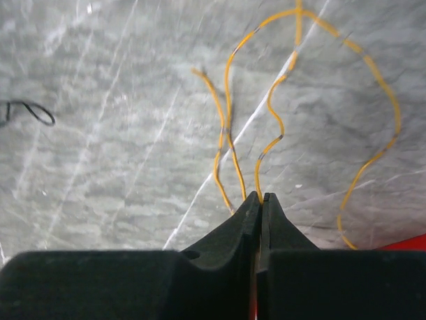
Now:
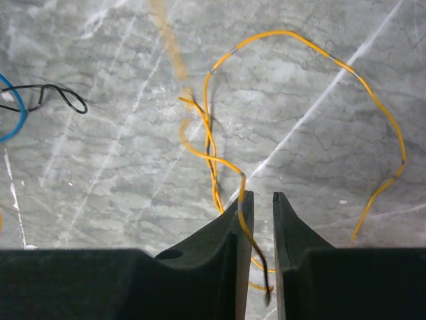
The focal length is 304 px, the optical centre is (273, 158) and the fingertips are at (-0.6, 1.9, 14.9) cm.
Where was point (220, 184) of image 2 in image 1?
[187, 180]
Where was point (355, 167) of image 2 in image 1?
[304, 153]
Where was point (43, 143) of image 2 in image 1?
[14, 156]
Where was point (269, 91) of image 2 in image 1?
[221, 92]
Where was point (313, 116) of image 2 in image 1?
[263, 111]
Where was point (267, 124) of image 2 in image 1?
[222, 122]
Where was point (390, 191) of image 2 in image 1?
[337, 172]
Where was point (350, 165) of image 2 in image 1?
[300, 153]
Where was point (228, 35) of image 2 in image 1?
[179, 45]
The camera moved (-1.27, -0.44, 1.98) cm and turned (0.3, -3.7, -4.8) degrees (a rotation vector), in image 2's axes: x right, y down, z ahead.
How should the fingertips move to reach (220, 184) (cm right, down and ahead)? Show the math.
In image 1: (187, 180)
Lens distortion: small
With the camera's turn undone = (187, 180) rotated by (-0.3, 3.7, 4.8) degrees = (206, 175)
Disparity in x = 206 - 220 = -14 px
Pixels from centre = 206 - 273 = -67 px
Depth = (focal length × move right - pixels from centre × move ahead) / disparity = (304 × (-1.27) - (-67) × 1.98) / (-14) = (-386.08 - (-132.66)) / (-14) = -253.42 / (-14) = 18.1 cm
Right of the camera = (x - centre x) × depth / focal length = (220 - 273) × 18.1 / 304 = -3.2 cm
Down from the camera = (y - centre y) × depth / focal length = (184 - 158) × 18.1 / 304 = 1.5 cm
From the fingertips = (right, down, depth) - fingertips = (-3.2, 1.5, 18.1) - (-0.6, 1.9, 14.9) = (-2.6, -0.4, 3.2) cm
Is that point where the fingertips would close? no
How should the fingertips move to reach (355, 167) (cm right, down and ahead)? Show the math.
In image 1: (304, 153)
Lens distortion: small
With the camera's turn undone = (304, 153) rotated by (-0.3, 3.7, 4.8) degrees = (324, 158)
Disparity in x = 324 - 355 = -31 px
Pixels from centre = 324 - 273 = 51 px
Depth = (focal length × move right - pixels from centre × move ahead) / disparity = (304 × (-1.27) - 51 × 1.98) / (-31) = (-386.08 - 100.98) / (-31) = -487.06 / (-31) = 15.7 cm
Right of the camera = (x - centre x) × depth / focal length = (355 - 273) × 15.7 / 304 = 4.2 cm
Down from the camera = (y - centre y) × depth / focal length = (167 - 158) × 15.7 / 304 = 0.5 cm
From the fingertips = (right, down, depth) - fingertips = (4.2, 0.5, 15.7) - (-0.6, 1.9, 14.9) = (4.8, -1.4, 0.8) cm
Is that point where the fingertips would close? no
